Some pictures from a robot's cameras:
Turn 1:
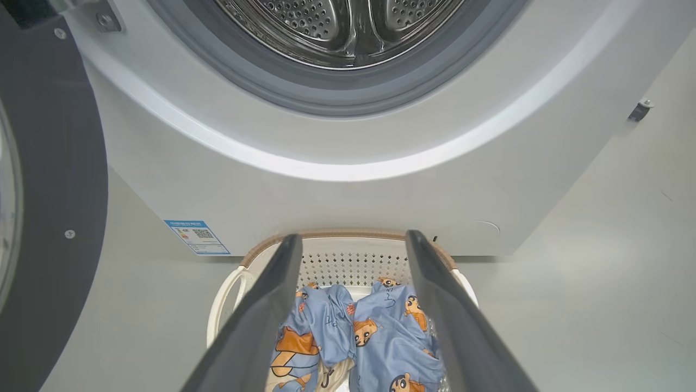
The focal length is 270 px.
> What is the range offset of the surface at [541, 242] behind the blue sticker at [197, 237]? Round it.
5 inches
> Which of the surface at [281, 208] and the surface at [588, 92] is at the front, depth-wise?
The surface at [588, 92]
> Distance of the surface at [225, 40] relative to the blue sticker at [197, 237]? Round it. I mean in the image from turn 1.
12 inches
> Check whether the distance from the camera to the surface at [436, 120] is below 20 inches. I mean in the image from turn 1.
Yes
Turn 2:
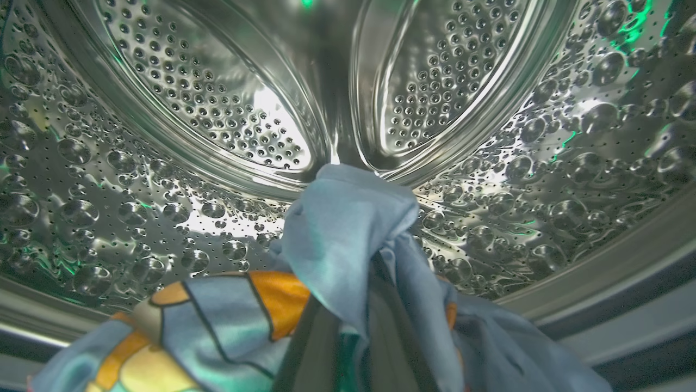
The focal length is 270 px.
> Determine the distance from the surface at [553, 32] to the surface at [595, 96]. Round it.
3 inches
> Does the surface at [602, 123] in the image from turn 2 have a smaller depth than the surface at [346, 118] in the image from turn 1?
Yes
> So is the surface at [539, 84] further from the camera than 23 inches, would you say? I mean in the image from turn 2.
No
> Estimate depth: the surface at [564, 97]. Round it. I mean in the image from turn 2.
9 inches
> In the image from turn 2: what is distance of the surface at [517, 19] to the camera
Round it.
9 inches
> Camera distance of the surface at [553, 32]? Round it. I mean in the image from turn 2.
9 inches
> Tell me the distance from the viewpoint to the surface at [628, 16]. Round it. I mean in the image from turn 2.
7 inches
